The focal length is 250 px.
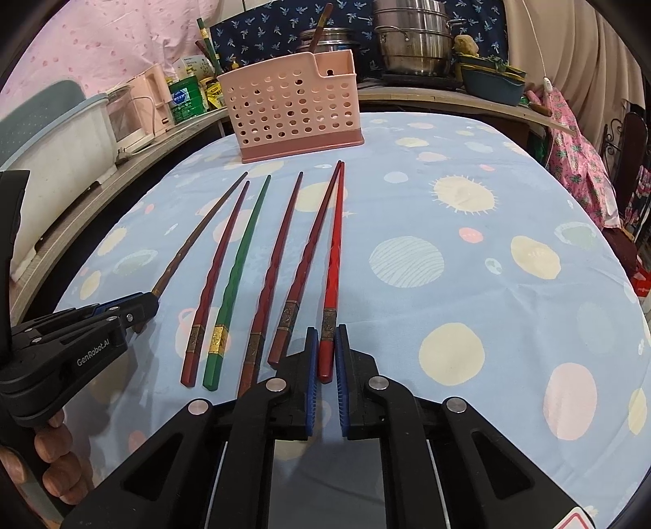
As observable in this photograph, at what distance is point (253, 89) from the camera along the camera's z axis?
258mm

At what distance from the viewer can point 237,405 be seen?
6.2cm

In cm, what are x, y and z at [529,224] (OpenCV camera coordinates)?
(17.5, -4.2, 16.3)

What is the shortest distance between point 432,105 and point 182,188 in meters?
0.622

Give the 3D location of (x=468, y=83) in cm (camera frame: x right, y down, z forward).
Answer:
(45.9, -61.6, 54.4)

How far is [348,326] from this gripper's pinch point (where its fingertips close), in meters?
0.014

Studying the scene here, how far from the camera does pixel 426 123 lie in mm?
378

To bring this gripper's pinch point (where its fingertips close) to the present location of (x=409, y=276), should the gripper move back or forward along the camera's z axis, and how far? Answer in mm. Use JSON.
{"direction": "forward", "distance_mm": 21}

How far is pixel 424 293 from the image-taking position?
0.139m

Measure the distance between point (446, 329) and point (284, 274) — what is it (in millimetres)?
107

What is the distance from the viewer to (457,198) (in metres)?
0.199

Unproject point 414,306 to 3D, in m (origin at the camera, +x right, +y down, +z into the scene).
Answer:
(0.049, 0.018, 0.135)

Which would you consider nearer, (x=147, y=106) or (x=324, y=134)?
(x=324, y=134)

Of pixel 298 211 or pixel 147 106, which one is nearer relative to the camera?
pixel 298 211

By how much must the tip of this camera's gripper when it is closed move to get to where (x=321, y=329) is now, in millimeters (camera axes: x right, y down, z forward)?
(-4, -6, 4)

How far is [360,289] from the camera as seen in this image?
0.491 ft

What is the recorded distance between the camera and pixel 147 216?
0.289 meters

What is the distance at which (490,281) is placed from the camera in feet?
0.443

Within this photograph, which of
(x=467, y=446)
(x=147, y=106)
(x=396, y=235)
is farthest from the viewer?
(x=147, y=106)

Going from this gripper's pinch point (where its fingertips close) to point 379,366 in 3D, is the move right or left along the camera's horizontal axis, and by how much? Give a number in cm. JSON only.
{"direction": "right", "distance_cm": 2.4}

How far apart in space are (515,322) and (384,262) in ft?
0.302

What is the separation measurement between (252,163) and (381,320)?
11.90 inches

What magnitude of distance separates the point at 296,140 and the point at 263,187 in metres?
0.111

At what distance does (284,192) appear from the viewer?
24.7 cm

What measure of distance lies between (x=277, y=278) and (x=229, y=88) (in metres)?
0.290

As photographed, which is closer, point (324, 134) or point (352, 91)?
point (352, 91)

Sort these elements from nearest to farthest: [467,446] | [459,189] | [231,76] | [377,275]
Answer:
[467,446] < [377,275] < [459,189] < [231,76]
